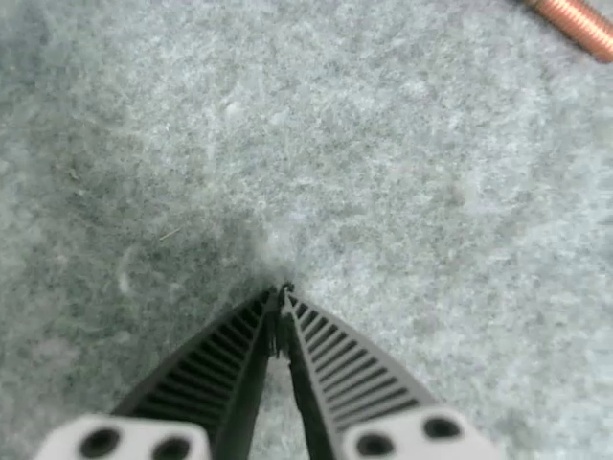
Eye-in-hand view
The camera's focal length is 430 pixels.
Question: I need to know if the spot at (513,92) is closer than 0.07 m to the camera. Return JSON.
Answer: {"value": false}

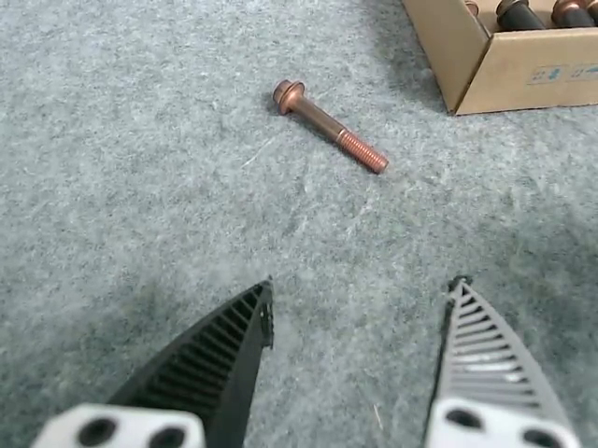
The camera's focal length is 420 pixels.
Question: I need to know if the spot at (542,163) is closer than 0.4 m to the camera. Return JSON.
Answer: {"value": true}

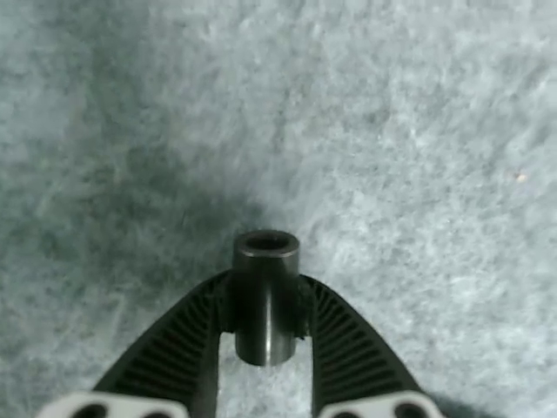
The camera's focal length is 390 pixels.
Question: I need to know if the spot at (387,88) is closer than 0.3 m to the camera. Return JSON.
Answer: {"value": true}

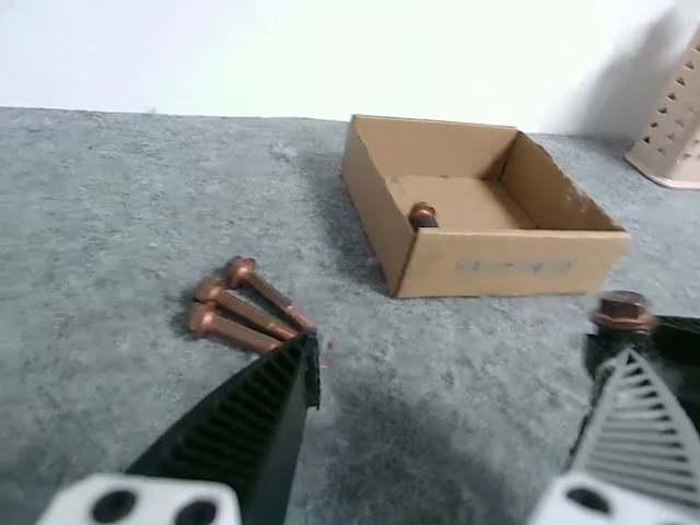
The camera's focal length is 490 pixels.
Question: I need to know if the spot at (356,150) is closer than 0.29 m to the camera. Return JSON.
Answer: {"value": false}

